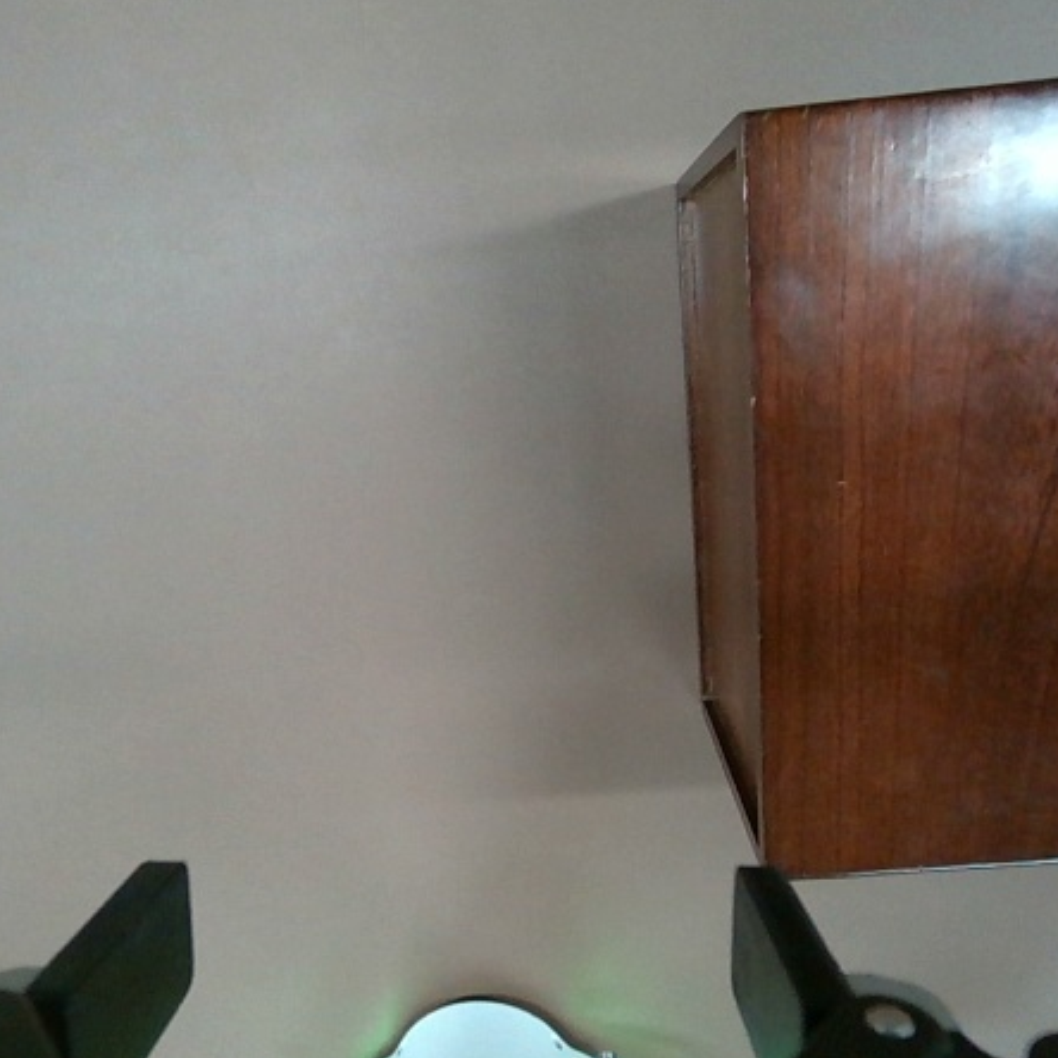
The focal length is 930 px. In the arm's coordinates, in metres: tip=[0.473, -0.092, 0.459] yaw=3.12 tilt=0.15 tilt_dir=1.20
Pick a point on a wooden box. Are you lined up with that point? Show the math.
Wooden box: at (980, 310)
Spot straight below the gripper: (538, 502)
Gap right in the picture ≈ 0.189 m
Gap up in the picture ≈ 0.111 m
Picture right, in the arm's axes = (cos(yaw), sin(yaw)) = (cos(3.12), sin(3.12)) = (-1.000, 0.022)
Picture up, in the arm's axes = (-sin(yaw), cos(yaw)) = (-0.022, -1.000)
Move = gap right * picture right + gap up * picture up = 0.189 * (-1.000, 0.022) + 0.111 * (-0.022, -1.000) = (-0.191, -0.107) m
Target = tip + move = (0.473, -0.092) + (-0.191, -0.107) = (0.282, -0.199) m
Length of the move = sqrt((-0.191)^2 + (-0.107)^2) = 0.219 m
Lined up (within 0.02 m)? 0.219 >= 0.02, so no
